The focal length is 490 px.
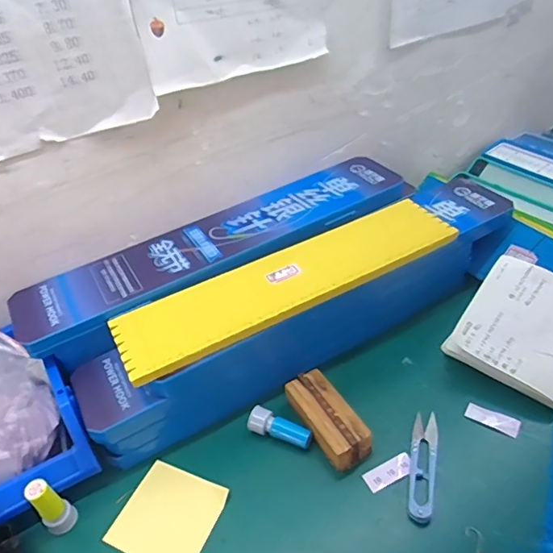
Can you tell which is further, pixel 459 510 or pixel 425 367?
pixel 425 367

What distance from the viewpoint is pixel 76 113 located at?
436 millimetres

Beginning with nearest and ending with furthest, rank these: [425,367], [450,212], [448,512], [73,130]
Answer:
[448,512], [73,130], [425,367], [450,212]

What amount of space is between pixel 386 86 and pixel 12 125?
0.426 m

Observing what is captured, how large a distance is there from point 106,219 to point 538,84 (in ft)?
2.276

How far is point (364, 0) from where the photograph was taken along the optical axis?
537 mm

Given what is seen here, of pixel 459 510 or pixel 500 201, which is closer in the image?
pixel 459 510

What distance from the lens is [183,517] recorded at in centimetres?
41.6

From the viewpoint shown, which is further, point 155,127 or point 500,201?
point 500,201

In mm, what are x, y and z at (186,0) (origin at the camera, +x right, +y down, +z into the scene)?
(-80, -246, 438)

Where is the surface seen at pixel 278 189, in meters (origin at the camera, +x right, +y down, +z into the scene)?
(0.002, -0.108, 0.606)

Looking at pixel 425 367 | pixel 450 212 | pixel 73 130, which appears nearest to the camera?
pixel 73 130

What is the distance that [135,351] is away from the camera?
1.396 ft

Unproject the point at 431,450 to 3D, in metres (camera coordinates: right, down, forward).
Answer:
(0.141, 0.158, 0.440)

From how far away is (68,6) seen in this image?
0.395m

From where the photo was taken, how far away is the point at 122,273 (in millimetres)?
500

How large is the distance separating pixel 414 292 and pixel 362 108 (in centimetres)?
23.8

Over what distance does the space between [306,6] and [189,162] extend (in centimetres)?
19.8

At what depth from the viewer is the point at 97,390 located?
0.445 metres

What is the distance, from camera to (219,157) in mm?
538

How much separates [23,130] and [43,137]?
0.016 m

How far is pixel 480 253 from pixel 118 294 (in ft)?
1.356

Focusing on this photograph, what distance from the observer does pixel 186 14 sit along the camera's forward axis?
1.457 feet
